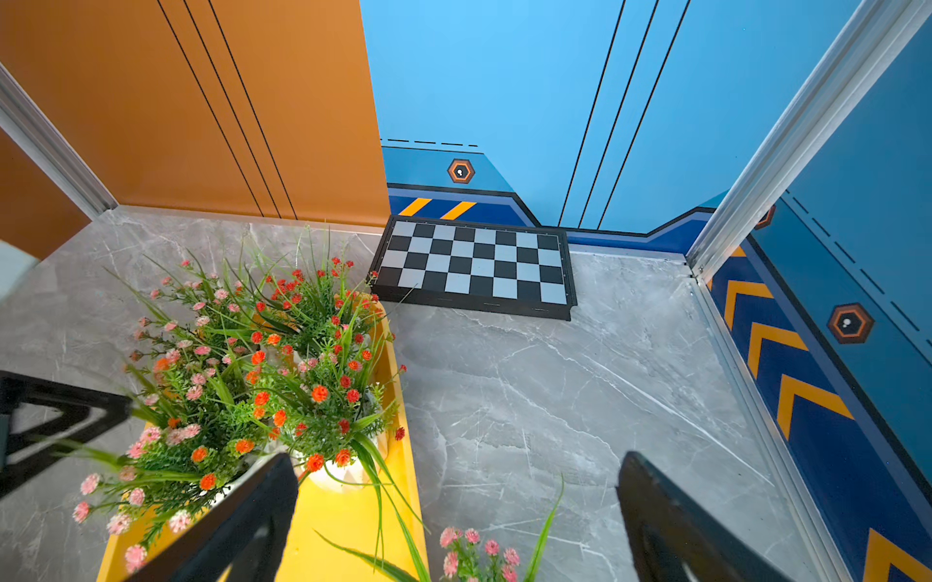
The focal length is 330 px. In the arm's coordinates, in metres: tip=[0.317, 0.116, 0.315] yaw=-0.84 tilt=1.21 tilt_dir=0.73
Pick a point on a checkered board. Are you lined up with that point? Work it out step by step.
Checkered board: pixel (461, 265)
Where the gripper would land if lowered vertically: (457, 567)
Error right in the picture ~ 0.005 m
Error up in the picture ~ 0.347 m
Picture right, in the arm's axes = (cos(yaw), sin(yaw)) = (cos(-0.84), sin(-0.84)) = (0.667, -0.745)
Picture up, in the arm's axes = (-sin(yaw), cos(yaw)) = (0.745, 0.667)
Move = error right * picture right + error up * picture up = 0.005 * (0.667, -0.745) + 0.347 * (0.745, 0.667) = (0.262, 0.228) m
Target = tip + move = (0.317, 0.116) + (0.262, 0.228) = (0.579, 0.344) m
Distance to move = sqrt(0.262**2 + 0.228**2) = 0.347 m
Lined up (within 0.02 m)? 0.347 >= 0.02, so no
